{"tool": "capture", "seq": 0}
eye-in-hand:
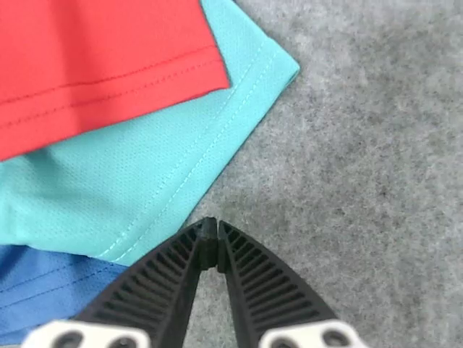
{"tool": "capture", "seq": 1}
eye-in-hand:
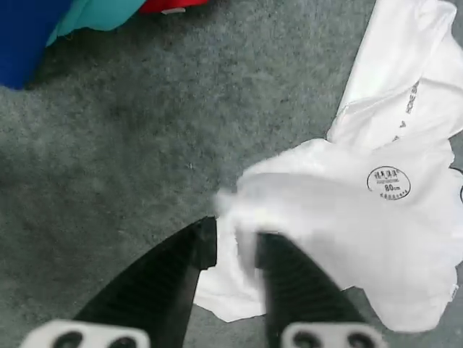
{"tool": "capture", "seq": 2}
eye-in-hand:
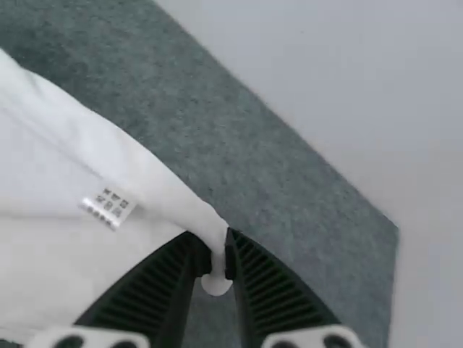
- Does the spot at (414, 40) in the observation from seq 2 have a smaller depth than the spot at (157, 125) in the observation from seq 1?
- Nope.
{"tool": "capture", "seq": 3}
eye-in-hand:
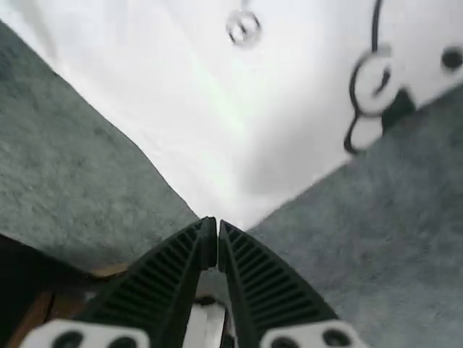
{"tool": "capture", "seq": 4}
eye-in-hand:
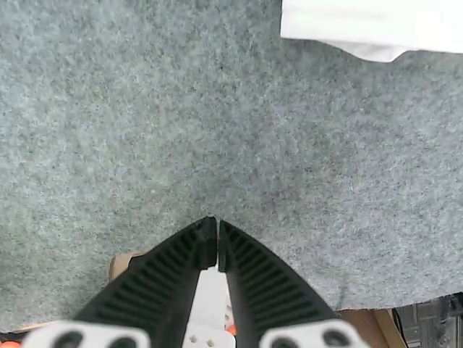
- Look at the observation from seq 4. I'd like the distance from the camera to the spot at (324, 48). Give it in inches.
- Roughly 7.0 inches.
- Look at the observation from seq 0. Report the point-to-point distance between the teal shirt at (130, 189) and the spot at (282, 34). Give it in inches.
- Roughly 3.7 inches.
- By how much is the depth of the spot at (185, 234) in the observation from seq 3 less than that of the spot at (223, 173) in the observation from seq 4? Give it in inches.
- 3.5 inches.
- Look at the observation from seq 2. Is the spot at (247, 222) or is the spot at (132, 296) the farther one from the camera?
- The spot at (247, 222).
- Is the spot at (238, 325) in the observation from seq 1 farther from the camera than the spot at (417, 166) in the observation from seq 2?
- Nope.
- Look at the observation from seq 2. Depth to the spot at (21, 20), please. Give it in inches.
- Roughly 13.6 inches.
